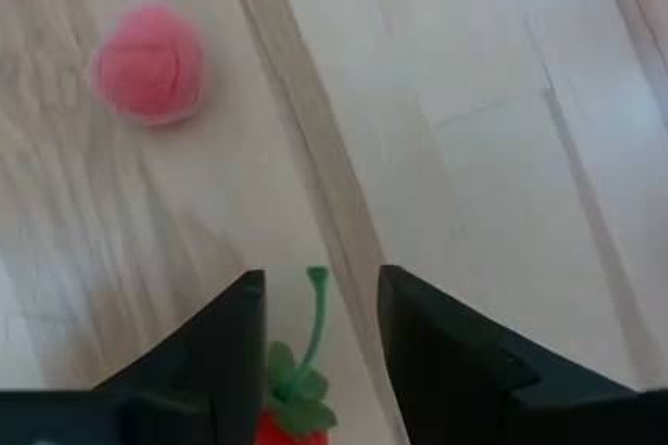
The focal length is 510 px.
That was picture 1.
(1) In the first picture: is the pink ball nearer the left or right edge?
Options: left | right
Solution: left
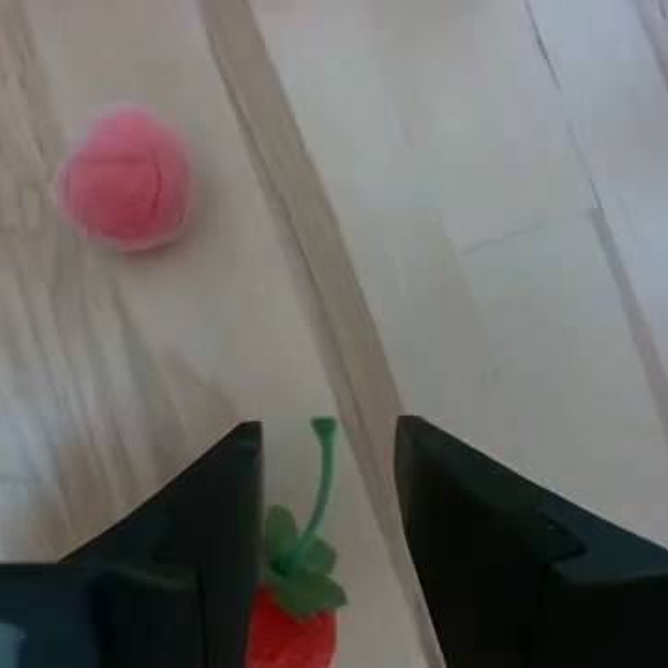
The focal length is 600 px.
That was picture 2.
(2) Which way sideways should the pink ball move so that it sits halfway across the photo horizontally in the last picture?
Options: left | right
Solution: right
